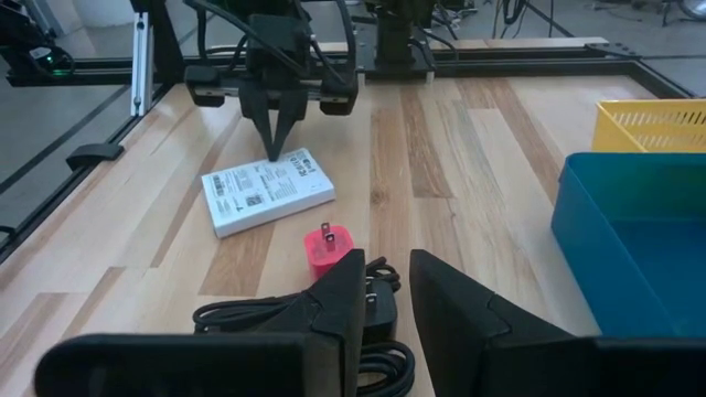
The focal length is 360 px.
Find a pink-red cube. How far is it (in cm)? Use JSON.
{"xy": [328, 250], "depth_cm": 25.8}
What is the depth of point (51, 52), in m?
0.589
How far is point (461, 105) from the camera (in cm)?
49.6
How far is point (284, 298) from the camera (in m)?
0.253
